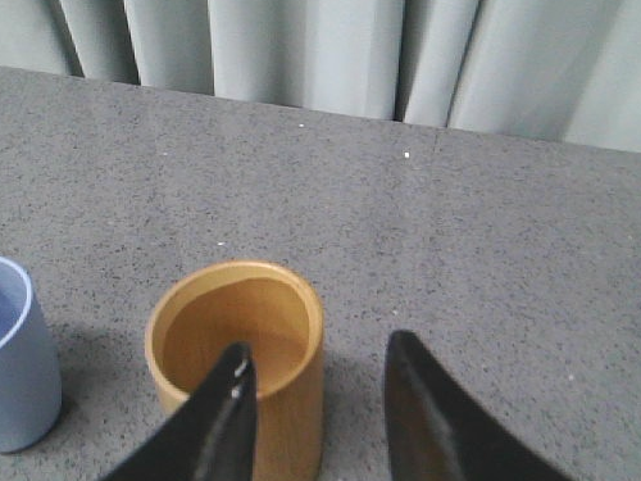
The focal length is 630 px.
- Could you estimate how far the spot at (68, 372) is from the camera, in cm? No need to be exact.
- 42 cm.
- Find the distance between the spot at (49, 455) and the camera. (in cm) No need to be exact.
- Depth: 38 cm.
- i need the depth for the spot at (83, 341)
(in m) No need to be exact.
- I'd estimate 0.43 m.
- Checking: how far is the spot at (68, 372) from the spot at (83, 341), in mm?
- Straight line: 24 mm.
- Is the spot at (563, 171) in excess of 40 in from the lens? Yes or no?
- No
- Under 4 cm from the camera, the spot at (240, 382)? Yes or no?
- No
